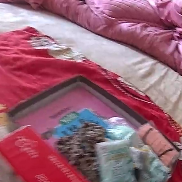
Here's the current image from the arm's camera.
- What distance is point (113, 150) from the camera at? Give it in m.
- ~0.28 m.
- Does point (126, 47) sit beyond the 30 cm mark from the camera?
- Yes.
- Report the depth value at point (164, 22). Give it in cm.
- ~91 cm.
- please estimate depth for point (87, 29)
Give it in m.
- ~0.88 m.
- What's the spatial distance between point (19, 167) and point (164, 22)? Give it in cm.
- ~95 cm.
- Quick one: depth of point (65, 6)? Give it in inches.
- ~36 in.
